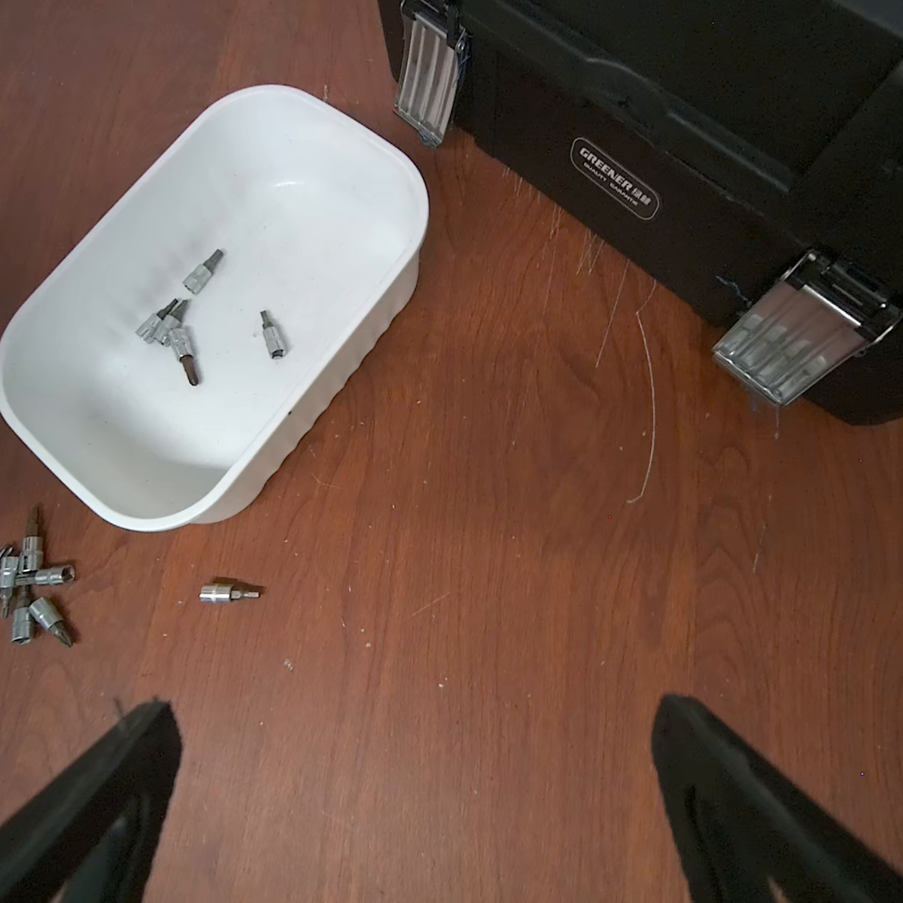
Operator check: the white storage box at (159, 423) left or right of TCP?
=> left
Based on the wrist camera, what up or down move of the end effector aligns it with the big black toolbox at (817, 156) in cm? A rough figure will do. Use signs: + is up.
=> 9
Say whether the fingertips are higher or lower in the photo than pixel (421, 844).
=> higher
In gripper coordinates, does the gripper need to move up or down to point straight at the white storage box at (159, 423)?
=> down
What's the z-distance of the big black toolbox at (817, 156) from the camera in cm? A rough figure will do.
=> 20
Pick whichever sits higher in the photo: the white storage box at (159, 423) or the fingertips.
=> the white storage box at (159, 423)
